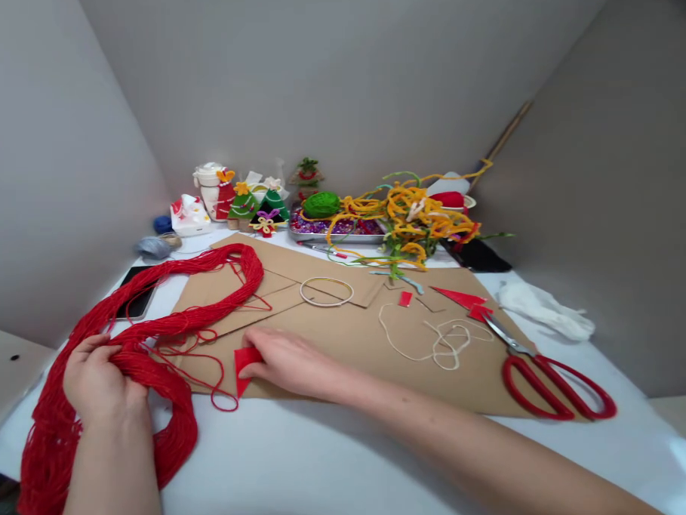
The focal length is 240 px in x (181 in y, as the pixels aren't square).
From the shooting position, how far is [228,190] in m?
0.510

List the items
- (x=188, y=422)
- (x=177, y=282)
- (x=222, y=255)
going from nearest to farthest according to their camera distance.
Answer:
(x=188, y=422) < (x=177, y=282) < (x=222, y=255)

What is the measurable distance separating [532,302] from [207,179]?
0.700 metres

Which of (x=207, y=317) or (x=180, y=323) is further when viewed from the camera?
(x=207, y=317)

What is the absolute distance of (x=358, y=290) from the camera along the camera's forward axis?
0.444 m

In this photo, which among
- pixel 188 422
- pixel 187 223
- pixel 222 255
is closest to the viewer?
pixel 188 422

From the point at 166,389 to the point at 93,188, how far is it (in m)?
0.476

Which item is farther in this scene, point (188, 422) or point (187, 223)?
point (187, 223)

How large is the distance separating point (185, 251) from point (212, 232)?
0.109 m

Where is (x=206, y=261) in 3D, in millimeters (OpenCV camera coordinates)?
(-273, 10, 426)

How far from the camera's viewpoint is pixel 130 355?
0.211 m

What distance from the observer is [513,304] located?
49.6 centimetres

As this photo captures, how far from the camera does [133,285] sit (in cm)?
33.1

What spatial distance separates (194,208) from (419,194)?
49.3 centimetres

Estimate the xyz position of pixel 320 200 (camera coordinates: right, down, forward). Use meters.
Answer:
(-0.057, -0.181, 0.583)

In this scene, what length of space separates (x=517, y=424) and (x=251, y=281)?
0.402 metres

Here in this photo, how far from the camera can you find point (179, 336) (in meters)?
0.294

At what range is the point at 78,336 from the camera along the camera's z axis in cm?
25.2

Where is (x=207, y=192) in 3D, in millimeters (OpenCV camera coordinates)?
(-328, -219, 520)

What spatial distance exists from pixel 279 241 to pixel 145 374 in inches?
16.76

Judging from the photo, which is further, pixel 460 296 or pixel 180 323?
pixel 460 296

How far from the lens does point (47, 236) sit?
0.862ft

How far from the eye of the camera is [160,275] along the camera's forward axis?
0.369 metres
